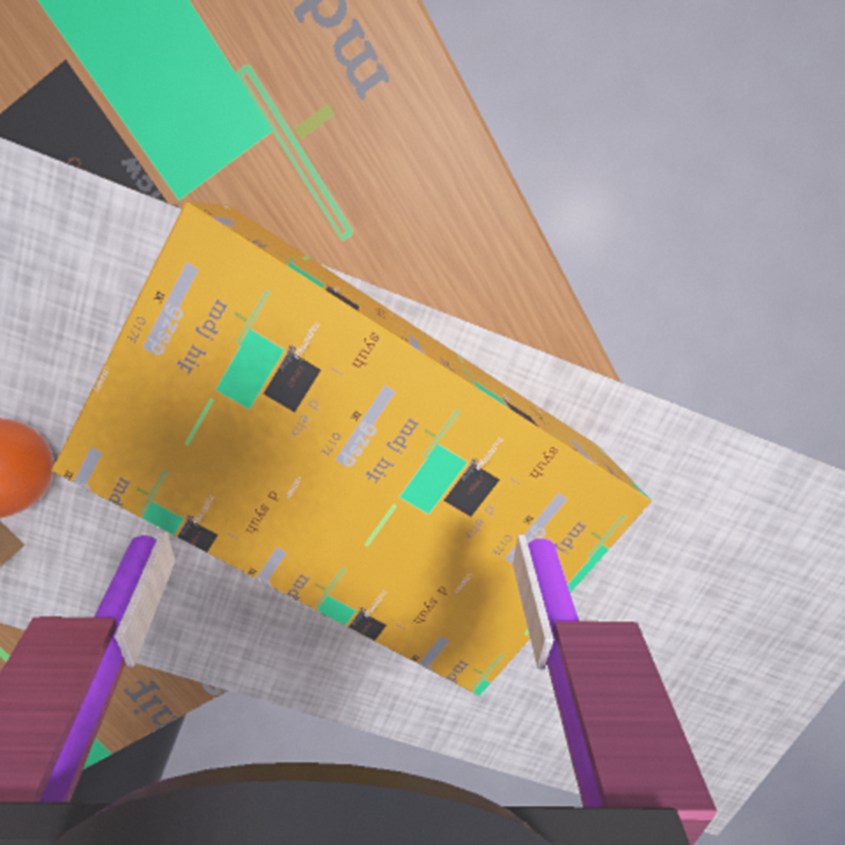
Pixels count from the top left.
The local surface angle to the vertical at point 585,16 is 90°.
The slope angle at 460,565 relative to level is 0°.
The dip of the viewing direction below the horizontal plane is 70°.
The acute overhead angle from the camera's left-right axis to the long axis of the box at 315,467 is 34°.
